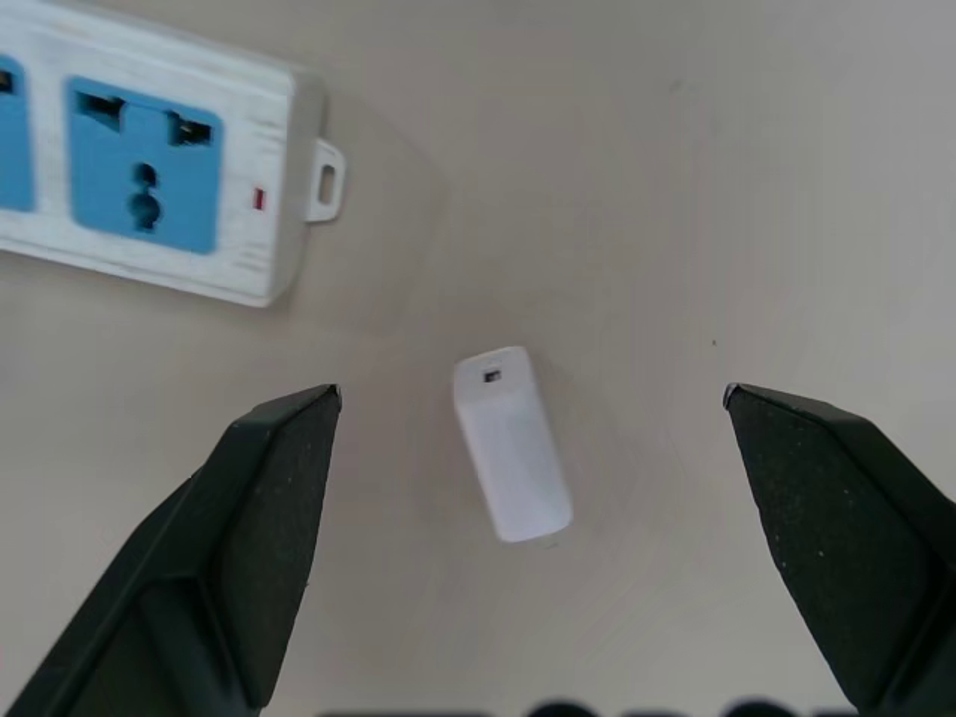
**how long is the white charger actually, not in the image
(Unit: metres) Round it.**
0.06

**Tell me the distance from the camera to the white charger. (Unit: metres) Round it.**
0.17

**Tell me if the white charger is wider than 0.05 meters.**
no

